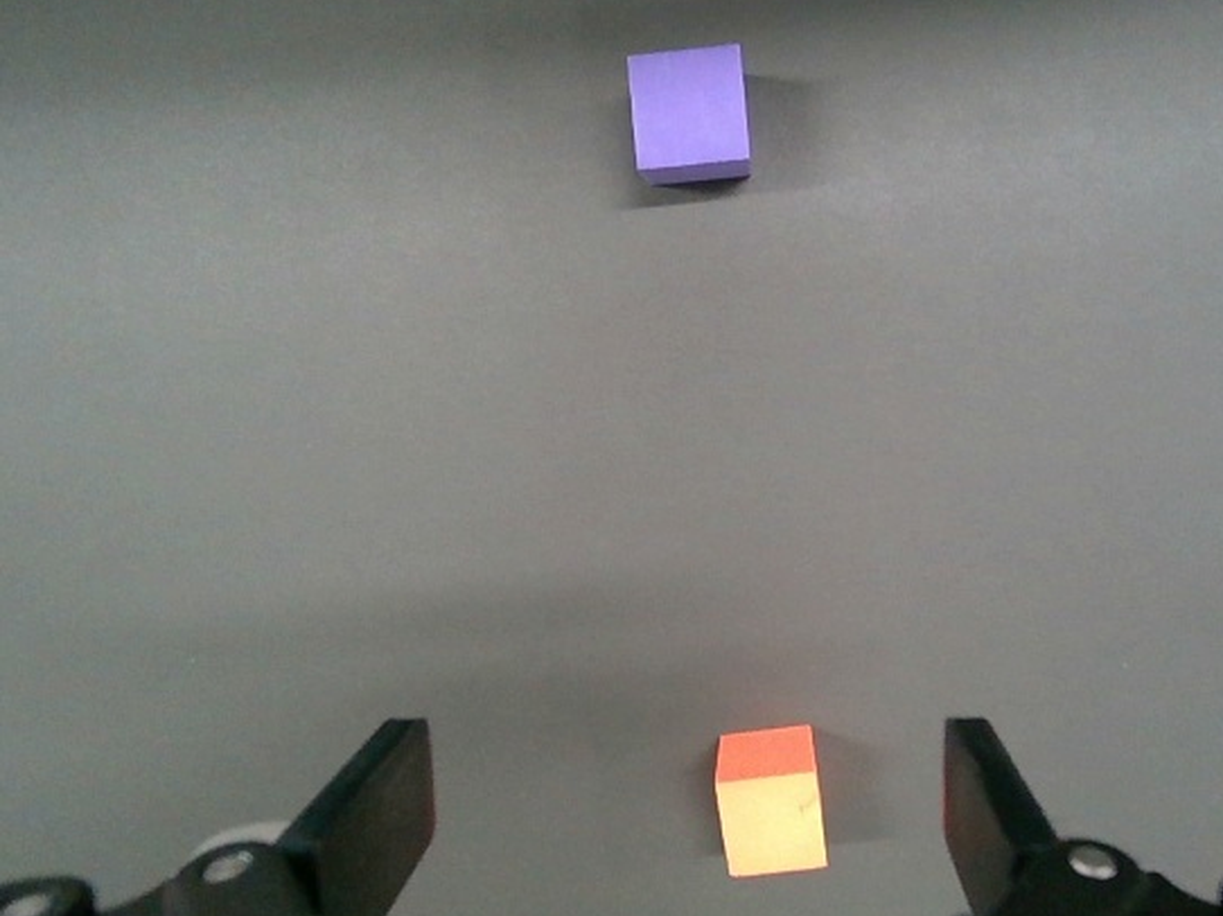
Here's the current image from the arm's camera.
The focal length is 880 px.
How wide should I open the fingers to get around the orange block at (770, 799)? Approx. 62mm
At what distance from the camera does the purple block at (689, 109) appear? Approx. 460mm
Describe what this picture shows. A purple block and an orange block rest on a plain grey surface, with two black gripper fingers at the bottom edge.
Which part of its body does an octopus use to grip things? An octopus grips things with the suckers on its arms.
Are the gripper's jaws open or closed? Open
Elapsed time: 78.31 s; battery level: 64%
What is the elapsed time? 78.31 s
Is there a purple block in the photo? Yes, there is a purple block near the top.
